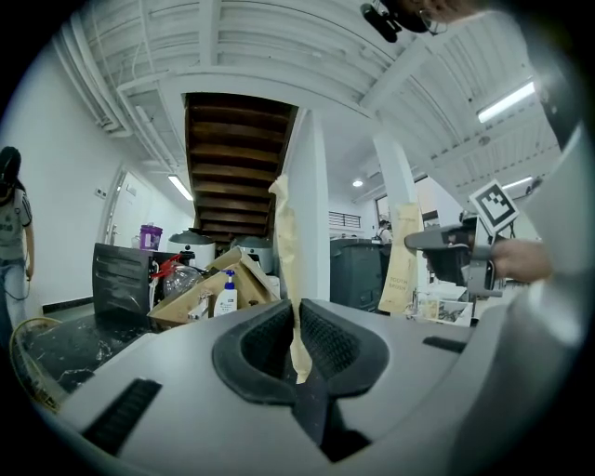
Question: which one closer to camera, point [231, 301] or the staircase at [236, 157]? Answer in a sentence.
Answer: In the depth comparison of point [231, 301] and the staircase at [236, 157], the closer one is point [231, 301].

Question: how far apart point [366, 129] and the staircase at [236, 157]
Answer in a sentence.
Answer: A string stretched from point [366, 129] to the staircase at [236, 157] would measure 1.65 metres.

Question: I need to know which of point [353, 245] and point [366, 129] is farther from the camera. Answer in a sentence.
Answer: For point [353, 245] versus point [366, 129], the deeper object is point [366, 129].

Question: Give me the range from the camera to point [389, 148]. Answer in a sentence.
Answer: The distance between the camera and point [389, 148] comes out to 1.24 metres.

Question: Estimate the depth separation of point [265, 210] relative to point [325, 244]. Answer in a sentence.
Answer: In this image, point [265, 210] is behind point [325, 244] by roughly 1.30 metres.

Question: Compute the depth of point [228, 196] in camera coordinates. Answer in a sentence.
Answer: Point [228, 196] is at a depth of 2.05 metres.

Question: Distance between point [325, 244] and point [265, 210] please
Answer in a sentence.
Answer: The straight-line distance between point [325, 244] and point [265, 210] is 1.55 metres.

